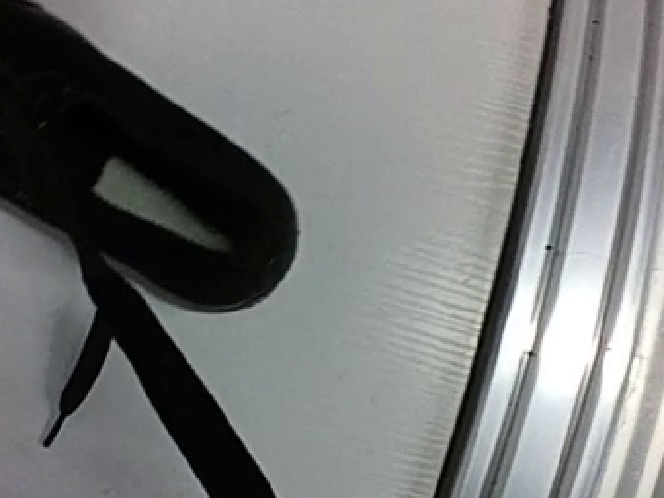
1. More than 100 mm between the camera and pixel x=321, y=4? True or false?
True
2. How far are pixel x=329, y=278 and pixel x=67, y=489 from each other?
150 mm
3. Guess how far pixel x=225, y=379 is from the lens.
274 mm
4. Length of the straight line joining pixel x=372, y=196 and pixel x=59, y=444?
177 mm
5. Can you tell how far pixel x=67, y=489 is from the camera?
266 mm
